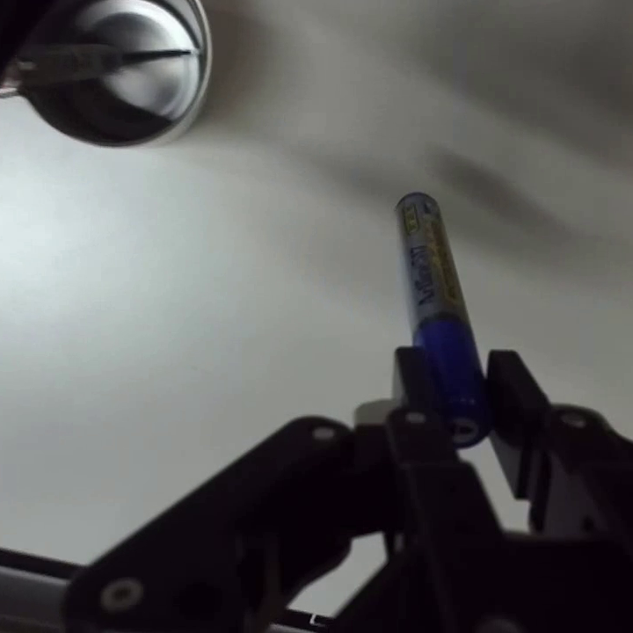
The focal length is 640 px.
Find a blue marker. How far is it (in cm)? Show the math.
Position in the image: (440, 319)
Opposite edges: (411, 327), (466, 313)
Apparent size = √((466 − 411)² + (327 − 313)²) = 57 px
Physical size ≈ 1.7 cm
Depth = focal length × physical size ÷ apparent size = 640 × 1.7 ÷ 57 = 19.1 cm
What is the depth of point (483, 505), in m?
0.094
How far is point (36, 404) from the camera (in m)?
0.395
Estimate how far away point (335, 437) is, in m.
0.119
